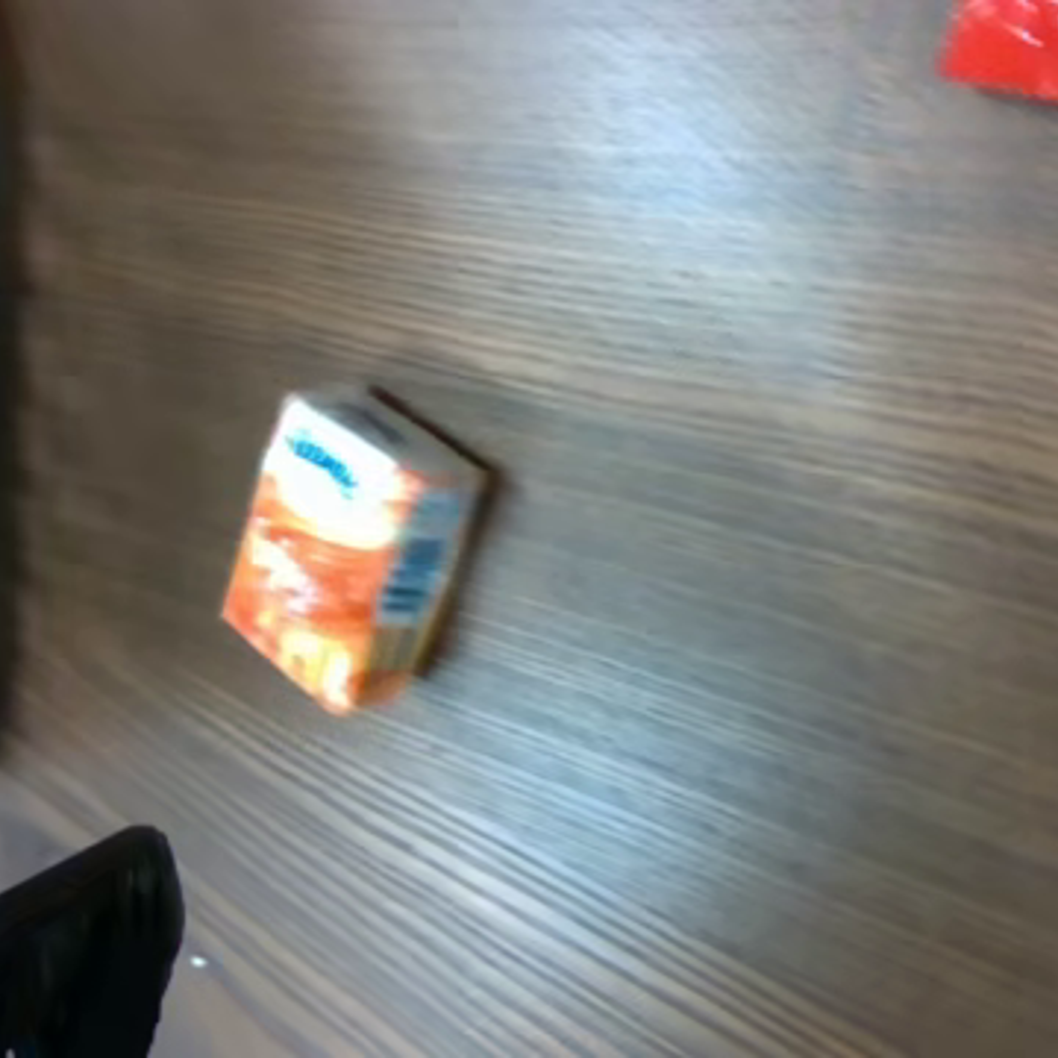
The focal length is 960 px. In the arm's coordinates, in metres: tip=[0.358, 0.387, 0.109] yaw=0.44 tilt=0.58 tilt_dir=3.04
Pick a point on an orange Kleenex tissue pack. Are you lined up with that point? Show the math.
Orange Kleenex tissue pack: pixel (368, 489)
Spot straight below the gripper: (920, 629)
Error right in the picture ≈ -0.123 m
Error up in the picture ≈ 0.025 m
Picture right, in the arm's axes = (cos(yaw), sin(yaw)) = (cos(0.44), sin(0.44)) = (0.905, 0.426)
Picture up, in the arm's axes = (-sin(yaw), cos(yaw)) = (-0.426, 0.905)
Move = error right × picture right + error up × picture up = -0.123 × (0.905, 0.426) + 0.025 × (-0.426, 0.905) = (-0.122, -0.030) m
Target = tip + move = (0.358, 0.387) + (-0.122, -0.030) = (0.236, 0.357) m
Distance to move = √((-0.122)² + (-0.030)²) = 0.126 m
Lined up (within 0.02 m)? 0.126 ≥ 0.02, so no
